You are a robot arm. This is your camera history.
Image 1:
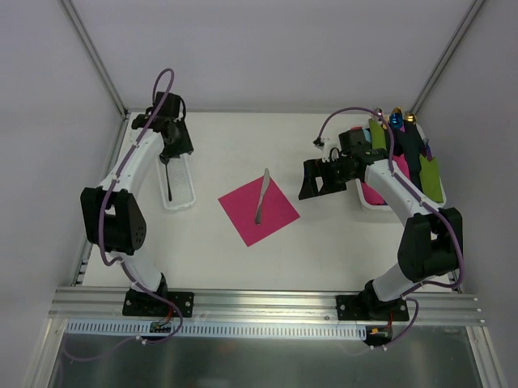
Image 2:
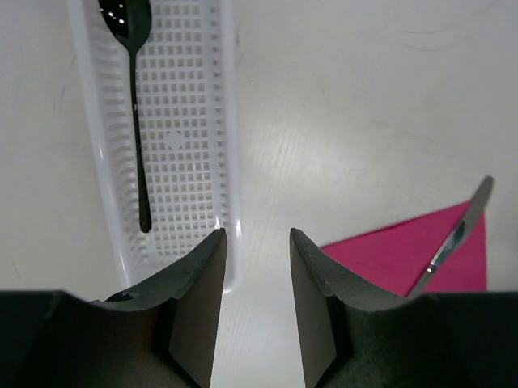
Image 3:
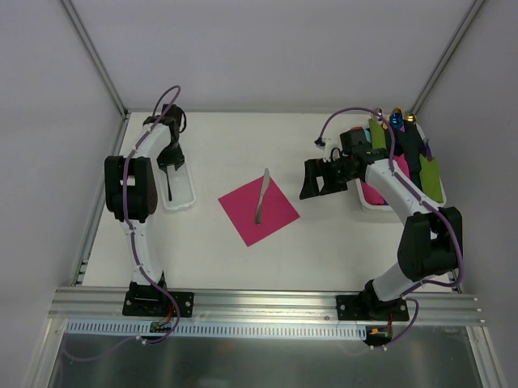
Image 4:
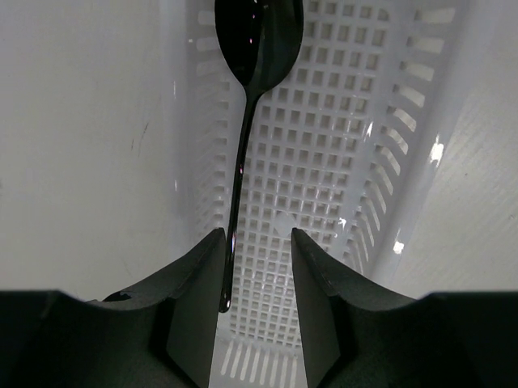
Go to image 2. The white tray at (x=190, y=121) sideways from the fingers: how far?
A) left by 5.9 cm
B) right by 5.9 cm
A) left by 5.9 cm

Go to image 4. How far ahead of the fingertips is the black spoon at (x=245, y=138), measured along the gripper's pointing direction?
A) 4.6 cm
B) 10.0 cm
A) 4.6 cm

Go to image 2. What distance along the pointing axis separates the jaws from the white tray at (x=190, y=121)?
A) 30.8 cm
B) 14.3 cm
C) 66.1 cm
B) 14.3 cm

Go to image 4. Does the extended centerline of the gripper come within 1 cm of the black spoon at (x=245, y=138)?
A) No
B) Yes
A) No

